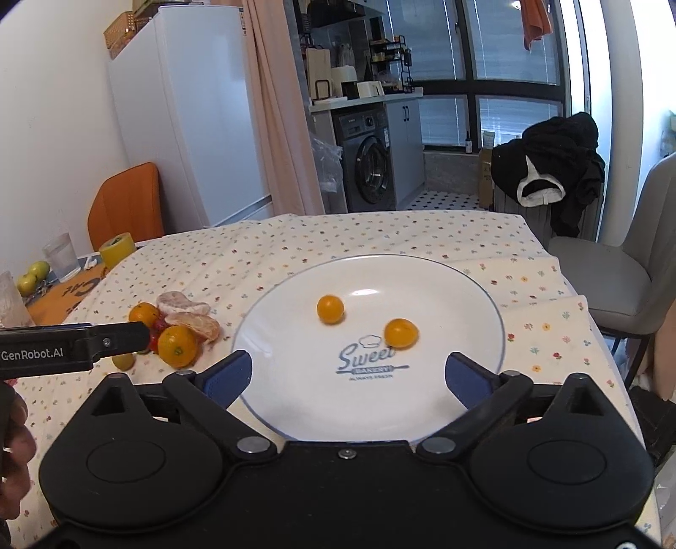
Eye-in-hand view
foreground pick, the spot at pixel (x=199, y=37) vs the white plate at pixel (x=473, y=292) = the white plate at pixel (x=473, y=292)
depth reading for the spot at pixel (x=349, y=194) = 1695 mm
the spot at pixel (x=156, y=209) distance from viewpoint = 948 mm
range the white plate at pixel (x=473, y=292) to the spot at pixel (x=199, y=37) = 1166 mm
viewer distance to the spot at pixel (x=334, y=21) = 1729 mm
the spot at pixel (x=249, y=210) camera depth = 1161 mm
